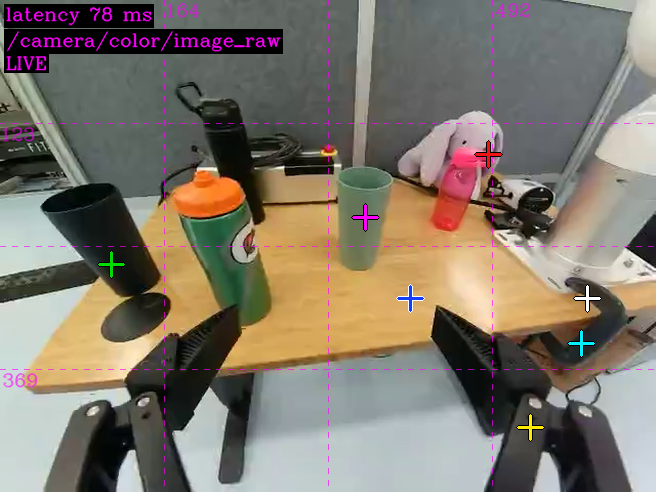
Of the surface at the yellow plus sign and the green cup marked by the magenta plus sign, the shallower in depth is the surface at the yellow plus sign.
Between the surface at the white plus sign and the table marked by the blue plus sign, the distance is 29.6 cm.
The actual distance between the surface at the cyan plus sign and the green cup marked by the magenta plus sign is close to 43.5 cm.
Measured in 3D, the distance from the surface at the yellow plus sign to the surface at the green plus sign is 50.0 cm.
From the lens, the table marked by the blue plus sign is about 41.7 cm away.
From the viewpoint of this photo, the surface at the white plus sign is 39.9 cm away.
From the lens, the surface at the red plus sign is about 59.2 cm away.
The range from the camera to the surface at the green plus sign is 36.3 cm.
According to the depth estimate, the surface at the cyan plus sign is 41.0 cm from the camera.
